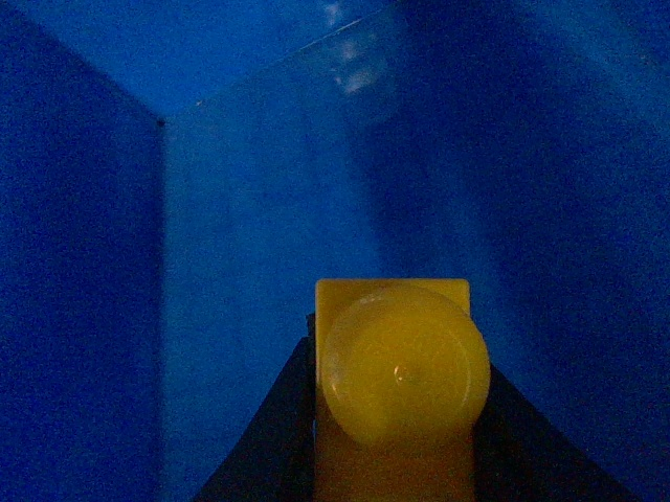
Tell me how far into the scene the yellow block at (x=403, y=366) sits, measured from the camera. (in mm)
70 mm.
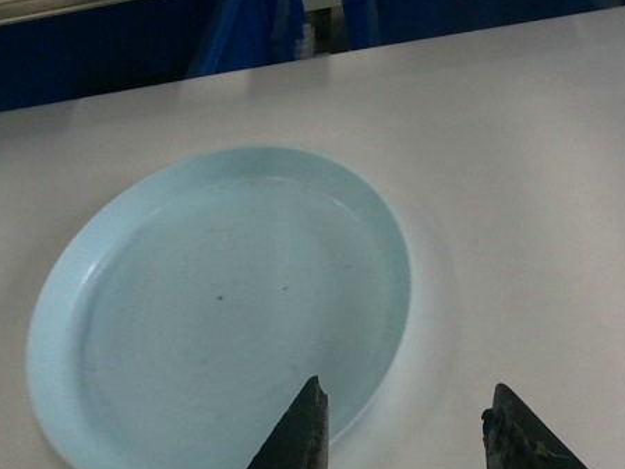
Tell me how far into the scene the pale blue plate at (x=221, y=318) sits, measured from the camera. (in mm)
278 mm.
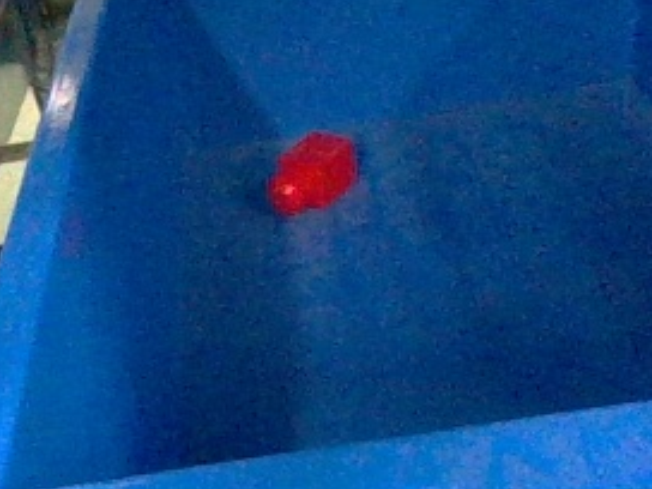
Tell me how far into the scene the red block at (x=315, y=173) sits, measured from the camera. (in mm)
606 mm.
